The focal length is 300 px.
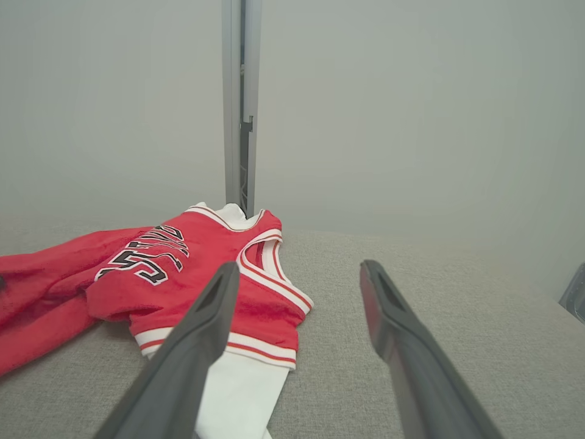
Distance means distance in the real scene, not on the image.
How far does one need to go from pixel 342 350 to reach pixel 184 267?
0.169m

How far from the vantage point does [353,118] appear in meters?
0.695

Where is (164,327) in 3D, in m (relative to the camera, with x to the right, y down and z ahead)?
(-0.091, 0.076, 0.208)

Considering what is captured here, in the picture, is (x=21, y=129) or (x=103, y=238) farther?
(x=21, y=129)

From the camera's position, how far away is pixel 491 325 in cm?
30.4

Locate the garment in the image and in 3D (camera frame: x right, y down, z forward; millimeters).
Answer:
[173, 268], at (-110, 45, 276)

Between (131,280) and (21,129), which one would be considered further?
(21,129)

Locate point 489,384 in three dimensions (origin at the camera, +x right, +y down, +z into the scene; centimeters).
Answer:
(16.3, 13.6, 23.5)

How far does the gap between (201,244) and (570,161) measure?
0.863 metres

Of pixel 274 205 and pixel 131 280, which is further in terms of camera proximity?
pixel 274 205

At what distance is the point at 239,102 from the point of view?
27.35 inches

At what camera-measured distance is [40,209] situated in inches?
30.73

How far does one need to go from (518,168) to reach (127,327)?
859 mm

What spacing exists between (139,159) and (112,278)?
1.924 ft

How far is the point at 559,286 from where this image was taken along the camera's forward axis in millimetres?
848

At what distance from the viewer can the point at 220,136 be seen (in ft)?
2.341

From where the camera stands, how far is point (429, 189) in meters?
0.754

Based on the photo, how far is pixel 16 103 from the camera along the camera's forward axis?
686mm
